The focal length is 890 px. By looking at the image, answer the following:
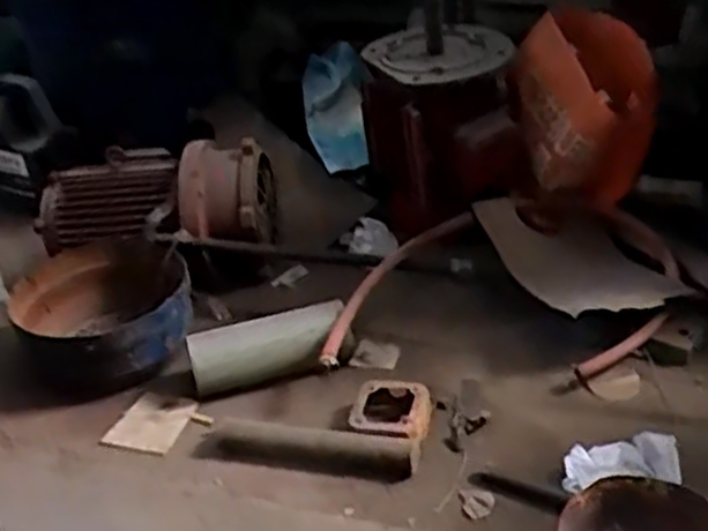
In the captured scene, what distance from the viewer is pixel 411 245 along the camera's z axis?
142.7cm

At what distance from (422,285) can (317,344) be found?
0.209 meters

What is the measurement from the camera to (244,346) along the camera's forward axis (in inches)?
51.17

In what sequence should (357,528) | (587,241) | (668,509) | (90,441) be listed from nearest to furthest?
1. (668,509)
2. (357,528)
3. (90,441)
4. (587,241)

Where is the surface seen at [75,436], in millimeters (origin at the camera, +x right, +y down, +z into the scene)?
(-388, 239, 1242)

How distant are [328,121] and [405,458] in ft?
2.925

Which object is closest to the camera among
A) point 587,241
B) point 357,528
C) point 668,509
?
point 668,509

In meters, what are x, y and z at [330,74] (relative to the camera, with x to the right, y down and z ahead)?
(-0.044, -0.363, 1.686)

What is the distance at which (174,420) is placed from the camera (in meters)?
1.258

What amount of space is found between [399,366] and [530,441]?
24.7 cm

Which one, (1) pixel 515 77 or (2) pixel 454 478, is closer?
(2) pixel 454 478

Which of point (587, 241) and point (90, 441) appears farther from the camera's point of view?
point (587, 241)

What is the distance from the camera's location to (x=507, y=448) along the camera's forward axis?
3.770 feet

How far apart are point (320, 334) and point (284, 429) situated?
0.541 ft

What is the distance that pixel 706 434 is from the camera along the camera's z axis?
109.7 centimetres

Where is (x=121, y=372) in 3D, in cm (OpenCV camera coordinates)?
(-34.8, 16.0, 133.7)

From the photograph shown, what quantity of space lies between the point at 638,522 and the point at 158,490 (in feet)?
1.981

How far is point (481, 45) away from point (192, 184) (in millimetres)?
507

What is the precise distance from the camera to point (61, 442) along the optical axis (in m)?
1.240

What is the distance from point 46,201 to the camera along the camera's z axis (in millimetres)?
1625

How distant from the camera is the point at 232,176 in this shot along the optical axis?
4.727 feet

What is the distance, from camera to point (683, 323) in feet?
4.088

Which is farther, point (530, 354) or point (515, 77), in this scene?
point (515, 77)
